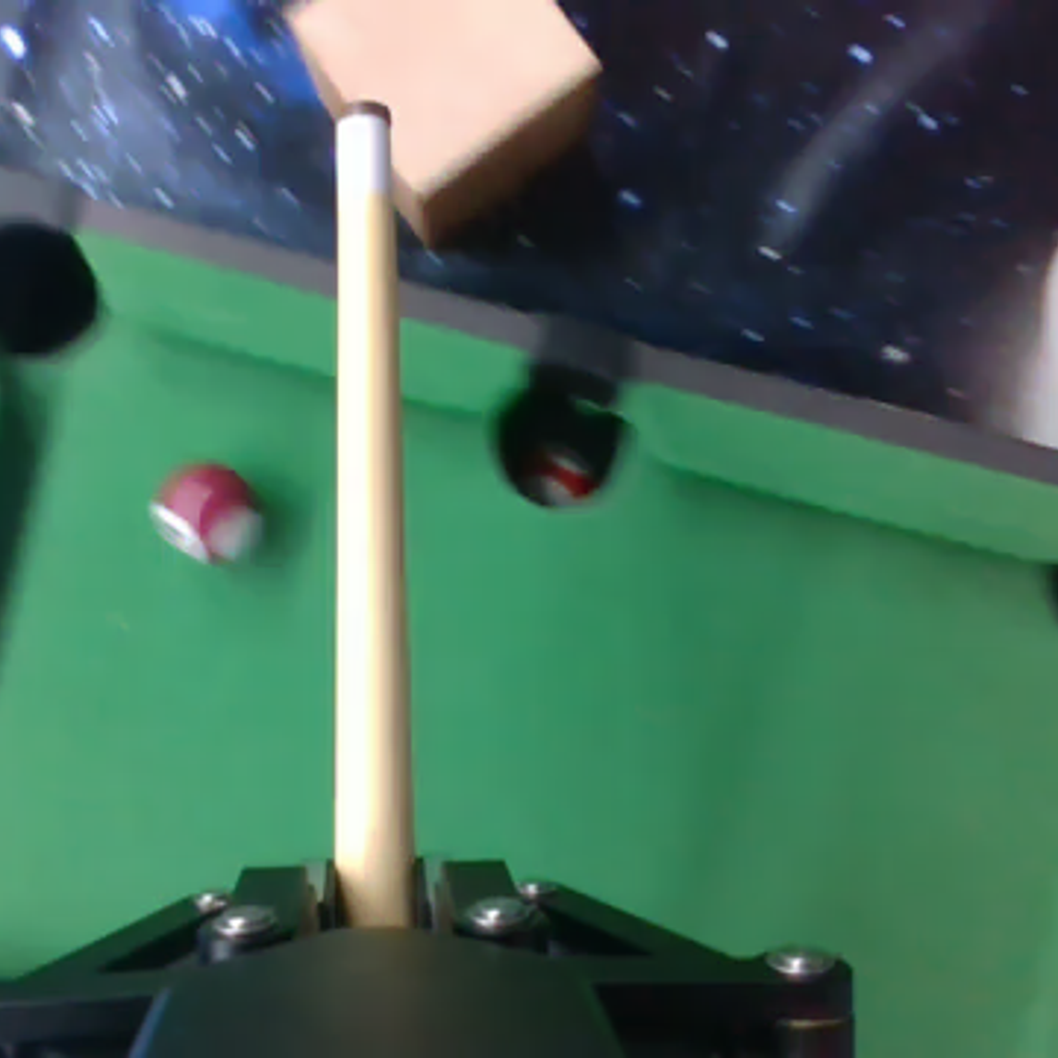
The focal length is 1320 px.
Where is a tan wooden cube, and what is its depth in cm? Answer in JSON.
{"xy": [483, 69], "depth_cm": 34.1}
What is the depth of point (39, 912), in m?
0.350
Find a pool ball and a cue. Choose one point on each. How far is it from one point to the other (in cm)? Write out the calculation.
Pool ball: at (207, 524), depth ~ 32.5 cm
Cue: at (371, 559), depth ~ 18.3 cm
Difference across the image ~ 4.3 cm
Depth difference = 32.5 - 18.3 = 14.2 cm
Total distance = sqrt(difference across the image**2 + depth difference**2) = sqrt(4.3**2 + 14.2**2) = 14.8 cm
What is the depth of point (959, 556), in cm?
33.4
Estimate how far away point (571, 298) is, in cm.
39.3
